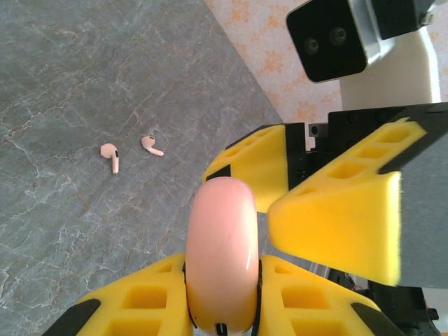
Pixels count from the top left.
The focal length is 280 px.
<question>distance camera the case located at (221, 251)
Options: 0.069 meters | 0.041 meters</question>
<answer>0.069 meters</answer>
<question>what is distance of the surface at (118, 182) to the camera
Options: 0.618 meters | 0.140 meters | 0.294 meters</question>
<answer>0.294 meters</answer>
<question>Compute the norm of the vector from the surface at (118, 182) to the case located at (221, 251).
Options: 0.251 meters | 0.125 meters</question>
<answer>0.251 meters</answer>
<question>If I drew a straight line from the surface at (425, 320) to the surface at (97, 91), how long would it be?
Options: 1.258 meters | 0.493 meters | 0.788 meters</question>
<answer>0.493 meters</answer>
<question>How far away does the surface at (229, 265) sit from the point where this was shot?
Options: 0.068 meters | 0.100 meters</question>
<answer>0.068 meters</answer>
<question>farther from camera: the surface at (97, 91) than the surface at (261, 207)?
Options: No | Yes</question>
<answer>Yes</answer>
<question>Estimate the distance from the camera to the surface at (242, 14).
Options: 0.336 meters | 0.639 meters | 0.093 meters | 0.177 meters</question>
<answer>0.639 meters</answer>
